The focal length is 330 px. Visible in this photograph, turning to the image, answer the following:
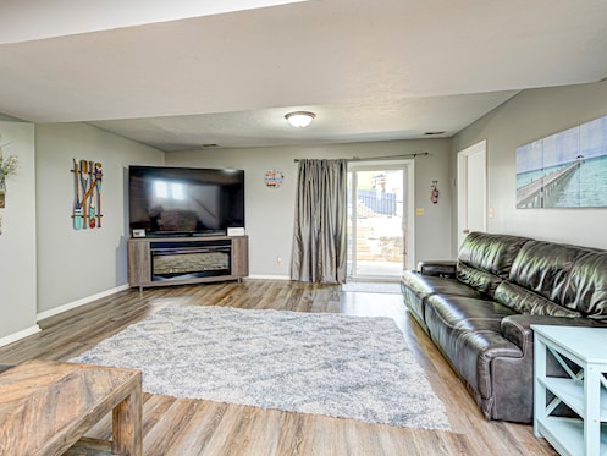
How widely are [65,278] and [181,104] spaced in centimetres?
279

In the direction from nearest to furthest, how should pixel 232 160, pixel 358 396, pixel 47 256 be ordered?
pixel 358 396, pixel 47 256, pixel 232 160

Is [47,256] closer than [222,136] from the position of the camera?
Yes

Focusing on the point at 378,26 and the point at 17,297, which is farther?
the point at 17,297

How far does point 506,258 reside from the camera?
313 cm

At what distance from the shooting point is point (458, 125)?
4568 millimetres

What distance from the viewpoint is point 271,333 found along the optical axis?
10.6 ft

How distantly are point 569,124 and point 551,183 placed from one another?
473mm

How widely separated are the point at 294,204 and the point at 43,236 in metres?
3.71

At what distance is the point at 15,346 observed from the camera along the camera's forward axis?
2765 millimetres

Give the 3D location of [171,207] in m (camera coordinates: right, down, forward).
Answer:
(-2.17, -0.34, 5.11)

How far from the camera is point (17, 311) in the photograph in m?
2.96

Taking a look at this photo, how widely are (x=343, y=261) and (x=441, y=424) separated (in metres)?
3.71

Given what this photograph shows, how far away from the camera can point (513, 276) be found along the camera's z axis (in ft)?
9.52

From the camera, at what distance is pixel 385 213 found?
5811 millimetres

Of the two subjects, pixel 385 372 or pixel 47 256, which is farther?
pixel 47 256

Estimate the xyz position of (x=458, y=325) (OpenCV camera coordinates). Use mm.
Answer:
(1050, 668, 2398)

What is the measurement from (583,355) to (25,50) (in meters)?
3.11

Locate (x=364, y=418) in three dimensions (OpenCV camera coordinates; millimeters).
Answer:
(338, 1099, 1980)

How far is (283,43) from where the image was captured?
1.71m

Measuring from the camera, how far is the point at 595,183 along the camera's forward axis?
2398 mm

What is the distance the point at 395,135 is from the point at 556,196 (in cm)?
262

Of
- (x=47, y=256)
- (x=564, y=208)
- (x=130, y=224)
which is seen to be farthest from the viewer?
(x=130, y=224)
